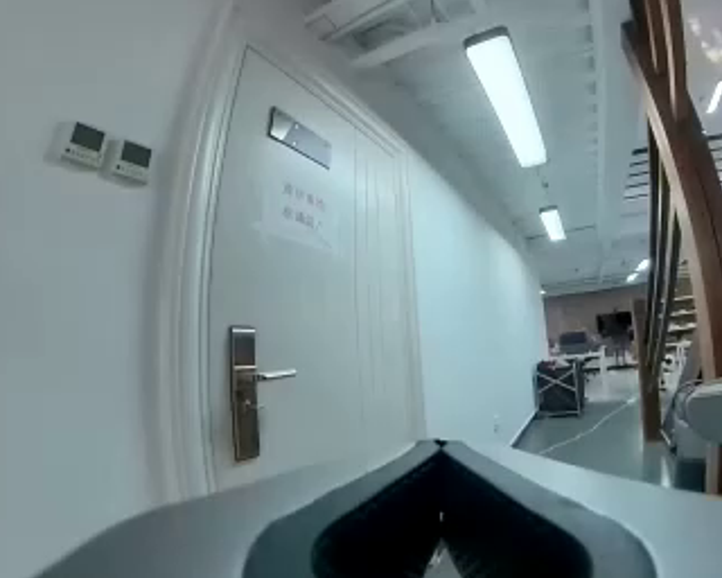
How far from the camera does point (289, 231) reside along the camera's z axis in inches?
41.32

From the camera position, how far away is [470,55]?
1.186 m

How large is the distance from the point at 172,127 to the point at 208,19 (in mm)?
392

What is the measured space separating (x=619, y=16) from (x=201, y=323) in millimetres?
1936

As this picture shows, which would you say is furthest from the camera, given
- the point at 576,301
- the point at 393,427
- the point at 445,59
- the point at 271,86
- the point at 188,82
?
the point at 576,301

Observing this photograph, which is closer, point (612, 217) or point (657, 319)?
point (657, 319)

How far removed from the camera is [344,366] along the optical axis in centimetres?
115.8

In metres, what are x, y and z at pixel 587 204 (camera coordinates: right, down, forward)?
(2.545, -0.982, 3.245)

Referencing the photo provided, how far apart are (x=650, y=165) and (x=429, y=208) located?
1.229 m

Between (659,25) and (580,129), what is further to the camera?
(580,129)

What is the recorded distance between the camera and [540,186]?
116.09 inches

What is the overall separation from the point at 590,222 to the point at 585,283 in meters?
1.004

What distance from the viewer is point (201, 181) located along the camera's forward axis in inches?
32.17

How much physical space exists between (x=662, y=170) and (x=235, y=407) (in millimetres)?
1926

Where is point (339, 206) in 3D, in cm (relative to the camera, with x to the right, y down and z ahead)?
(-8.4, -30.2, 125.2)

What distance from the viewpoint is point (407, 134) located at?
70.74 inches

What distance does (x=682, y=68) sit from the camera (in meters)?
0.686

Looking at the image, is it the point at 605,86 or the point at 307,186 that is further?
the point at 605,86

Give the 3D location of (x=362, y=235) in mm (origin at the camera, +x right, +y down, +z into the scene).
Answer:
(1, -208, 1339)

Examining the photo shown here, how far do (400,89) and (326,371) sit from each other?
1.630m

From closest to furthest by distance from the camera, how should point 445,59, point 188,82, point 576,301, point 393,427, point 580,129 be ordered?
1. point 188,82
2. point 393,427
3. point 445,59
4. point 580,129
5. point 576,301

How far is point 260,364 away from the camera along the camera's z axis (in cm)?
90.9

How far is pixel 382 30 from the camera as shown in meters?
1.434
